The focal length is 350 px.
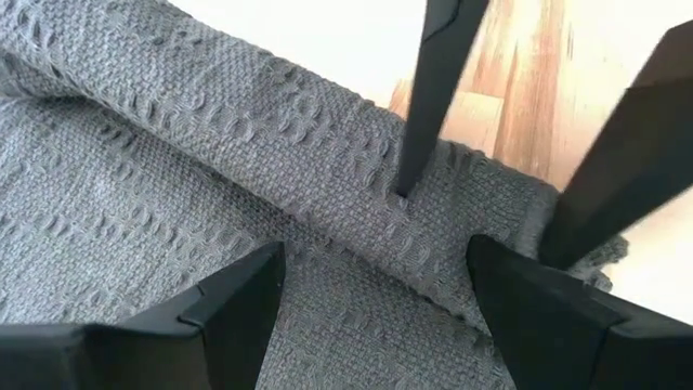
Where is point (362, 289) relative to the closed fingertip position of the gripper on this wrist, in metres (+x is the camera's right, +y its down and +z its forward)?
(-0.006, 0.009, 0.001)

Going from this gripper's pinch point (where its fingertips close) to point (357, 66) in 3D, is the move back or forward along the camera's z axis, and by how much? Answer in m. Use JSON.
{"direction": "forward", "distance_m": 0.044}

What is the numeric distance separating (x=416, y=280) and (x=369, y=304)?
20 mm

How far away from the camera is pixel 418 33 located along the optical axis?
15.5 cm

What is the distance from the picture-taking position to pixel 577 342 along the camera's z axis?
64 millimetres

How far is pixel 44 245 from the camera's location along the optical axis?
127 millimetres

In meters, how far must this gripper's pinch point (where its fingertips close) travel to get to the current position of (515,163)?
0.06

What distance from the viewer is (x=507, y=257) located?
0.09 metres

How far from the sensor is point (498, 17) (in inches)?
5.87

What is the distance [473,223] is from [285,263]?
5.7 cm

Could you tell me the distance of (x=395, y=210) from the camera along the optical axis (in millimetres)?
97

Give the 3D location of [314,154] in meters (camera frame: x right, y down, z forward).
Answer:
(-0.010, -0.013, 0.102)

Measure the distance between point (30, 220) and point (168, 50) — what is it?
0.284ft

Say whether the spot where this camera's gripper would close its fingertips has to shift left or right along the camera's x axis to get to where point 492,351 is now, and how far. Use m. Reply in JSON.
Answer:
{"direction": "right", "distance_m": 0.030}

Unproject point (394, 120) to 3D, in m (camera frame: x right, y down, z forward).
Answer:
(0.013, -0.023, 0.105)

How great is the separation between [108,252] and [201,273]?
3.7cm

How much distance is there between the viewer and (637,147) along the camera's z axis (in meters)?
0.07

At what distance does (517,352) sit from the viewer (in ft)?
0.27

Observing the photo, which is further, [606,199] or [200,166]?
[200,166]

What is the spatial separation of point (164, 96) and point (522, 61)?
0.435 feet

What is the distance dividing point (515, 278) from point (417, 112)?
0.148ft

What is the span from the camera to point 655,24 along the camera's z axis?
13.9 cm

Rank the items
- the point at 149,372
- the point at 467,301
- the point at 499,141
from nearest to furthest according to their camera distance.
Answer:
the point at 149,372, the point at 467,301, the point at 499,141

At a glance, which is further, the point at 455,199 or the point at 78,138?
the point at 78,138

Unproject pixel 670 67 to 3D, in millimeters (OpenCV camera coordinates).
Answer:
(69, -28, 74)

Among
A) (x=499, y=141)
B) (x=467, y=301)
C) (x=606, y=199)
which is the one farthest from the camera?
(x=499, y=141)

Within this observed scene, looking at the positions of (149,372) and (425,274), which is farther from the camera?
(425,274)
